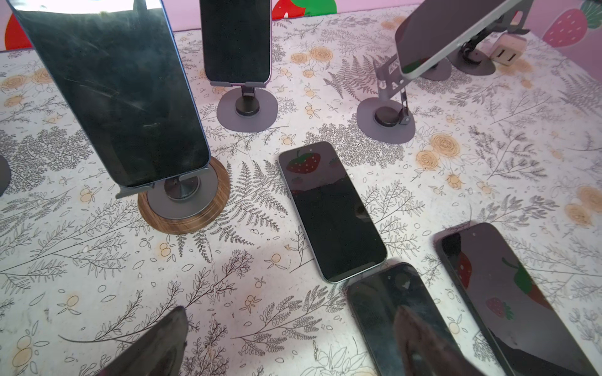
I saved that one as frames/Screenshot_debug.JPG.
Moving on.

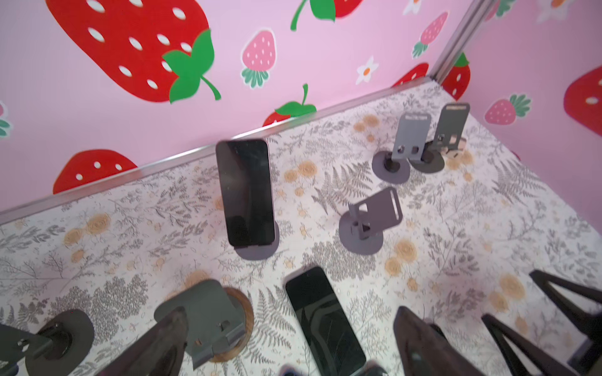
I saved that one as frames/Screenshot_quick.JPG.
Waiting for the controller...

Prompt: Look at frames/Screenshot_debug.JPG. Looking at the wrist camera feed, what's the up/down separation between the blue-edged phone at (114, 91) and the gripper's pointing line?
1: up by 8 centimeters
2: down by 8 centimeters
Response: 1

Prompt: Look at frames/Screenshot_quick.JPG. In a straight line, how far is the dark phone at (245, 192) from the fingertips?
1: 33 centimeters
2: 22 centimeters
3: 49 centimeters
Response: 2

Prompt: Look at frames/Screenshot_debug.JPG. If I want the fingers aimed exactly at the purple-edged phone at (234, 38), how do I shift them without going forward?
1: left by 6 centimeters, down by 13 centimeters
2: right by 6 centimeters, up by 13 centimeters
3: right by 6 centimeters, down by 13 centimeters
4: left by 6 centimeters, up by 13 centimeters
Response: 4

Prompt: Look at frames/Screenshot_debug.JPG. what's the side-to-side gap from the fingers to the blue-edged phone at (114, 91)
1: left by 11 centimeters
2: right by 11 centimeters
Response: 1

